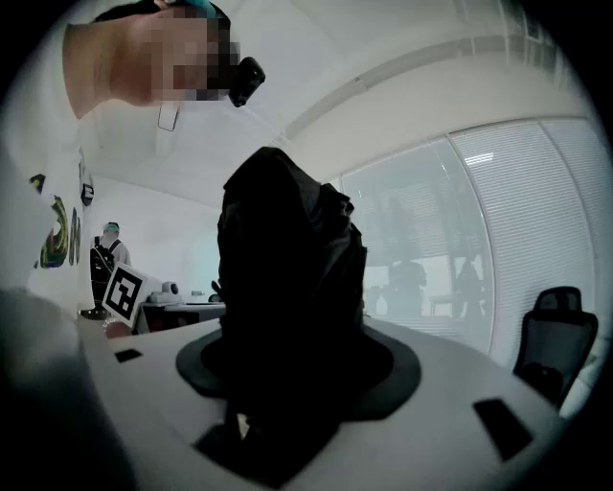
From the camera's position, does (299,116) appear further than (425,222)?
Yes

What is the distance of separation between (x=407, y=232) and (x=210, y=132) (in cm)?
271.9

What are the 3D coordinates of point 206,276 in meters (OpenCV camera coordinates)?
(-1.626, 0.530, 2.051)

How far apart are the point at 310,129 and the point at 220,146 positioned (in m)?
1.451

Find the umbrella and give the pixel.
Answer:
[286,272]

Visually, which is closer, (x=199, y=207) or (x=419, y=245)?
(x=419, y=245)

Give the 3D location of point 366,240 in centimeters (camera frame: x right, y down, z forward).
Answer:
(51.9, -3.3, 120.5)

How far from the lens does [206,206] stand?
2.292 metres

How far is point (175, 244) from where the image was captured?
177.2 cm

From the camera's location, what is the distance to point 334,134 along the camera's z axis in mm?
1603

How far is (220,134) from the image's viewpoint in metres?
1.653

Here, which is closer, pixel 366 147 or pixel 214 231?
pixel 366 147

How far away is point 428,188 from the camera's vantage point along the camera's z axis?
2.950 feet

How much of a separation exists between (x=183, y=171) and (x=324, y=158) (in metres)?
2.409

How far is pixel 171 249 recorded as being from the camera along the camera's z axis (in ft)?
5.624

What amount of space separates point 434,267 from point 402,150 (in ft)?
3.449

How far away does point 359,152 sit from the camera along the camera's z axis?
134.9 centimetres

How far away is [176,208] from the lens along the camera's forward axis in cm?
187.8
